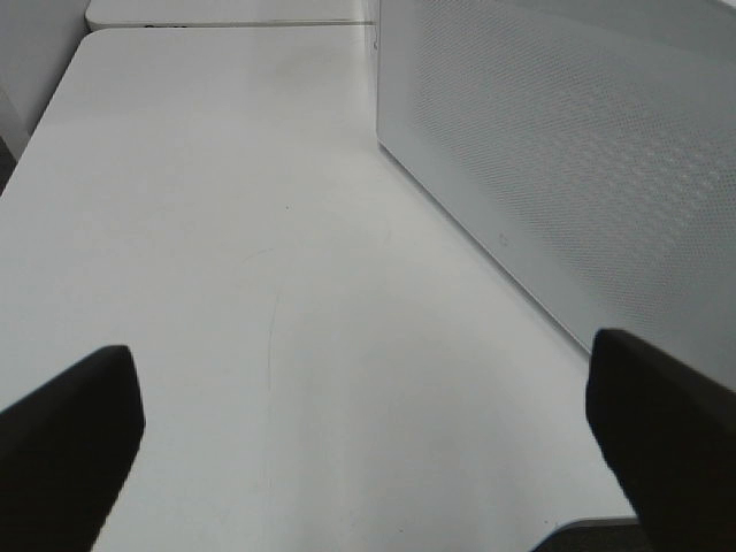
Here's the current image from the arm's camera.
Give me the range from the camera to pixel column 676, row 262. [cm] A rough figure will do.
30 centimetres.
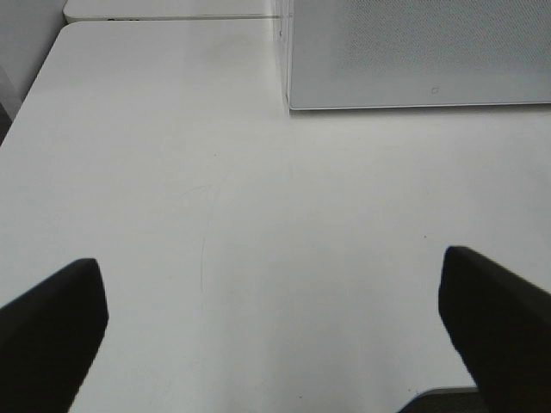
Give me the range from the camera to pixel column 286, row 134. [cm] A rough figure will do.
52 centimetres.
